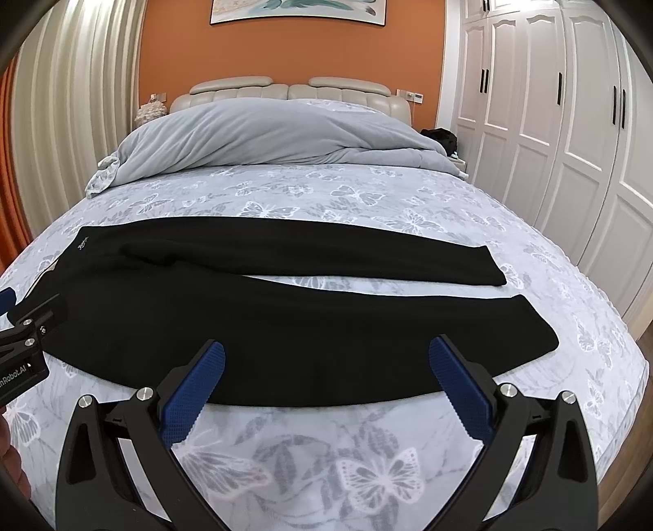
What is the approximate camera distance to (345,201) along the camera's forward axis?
0.606 meters

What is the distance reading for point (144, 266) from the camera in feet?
1.050

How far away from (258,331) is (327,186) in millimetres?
537

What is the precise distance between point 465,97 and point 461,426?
2.386 metres

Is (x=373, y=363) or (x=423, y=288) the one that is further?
(x=423, y=288)

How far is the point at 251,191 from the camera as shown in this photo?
632 millimetres

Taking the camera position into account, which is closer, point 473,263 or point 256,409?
point 256,409

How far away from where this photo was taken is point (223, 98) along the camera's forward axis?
138.8 cm

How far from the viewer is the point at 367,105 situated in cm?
150.6

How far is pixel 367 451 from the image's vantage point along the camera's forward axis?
16.6 cm

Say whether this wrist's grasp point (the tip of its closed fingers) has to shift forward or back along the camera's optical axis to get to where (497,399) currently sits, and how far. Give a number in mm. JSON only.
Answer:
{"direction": "back", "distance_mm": 69}

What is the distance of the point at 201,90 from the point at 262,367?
6.588ft

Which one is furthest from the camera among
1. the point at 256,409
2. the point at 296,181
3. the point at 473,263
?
the point at 296,181

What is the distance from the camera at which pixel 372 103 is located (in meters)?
1.515

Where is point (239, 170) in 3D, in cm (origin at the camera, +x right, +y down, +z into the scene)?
(-30.3, -34.0, 81.6)

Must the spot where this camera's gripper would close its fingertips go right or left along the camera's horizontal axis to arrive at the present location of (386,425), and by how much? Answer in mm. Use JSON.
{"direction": "right", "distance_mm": 54}

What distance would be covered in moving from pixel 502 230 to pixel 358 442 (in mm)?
649

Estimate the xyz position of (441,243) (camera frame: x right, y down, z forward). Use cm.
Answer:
(22.3, -4.3, 44.2)

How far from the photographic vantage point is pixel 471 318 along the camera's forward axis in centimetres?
28.3

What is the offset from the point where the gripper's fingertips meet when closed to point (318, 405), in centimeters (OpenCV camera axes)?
(-0.6, 8.8, 7.0)

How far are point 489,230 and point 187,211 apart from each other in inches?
29.60

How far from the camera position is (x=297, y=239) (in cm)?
40.0

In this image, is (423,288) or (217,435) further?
(423,288)

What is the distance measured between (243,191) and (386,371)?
1.902 feet

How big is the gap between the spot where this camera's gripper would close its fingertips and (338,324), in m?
0.148

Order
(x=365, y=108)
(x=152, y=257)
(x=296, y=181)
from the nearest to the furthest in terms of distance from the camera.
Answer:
1. (x=152, y=257)
2. (x=296, y=181)
3. (x=365, y=108)

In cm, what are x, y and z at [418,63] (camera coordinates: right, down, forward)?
(80.2, -173.0, 151.6)
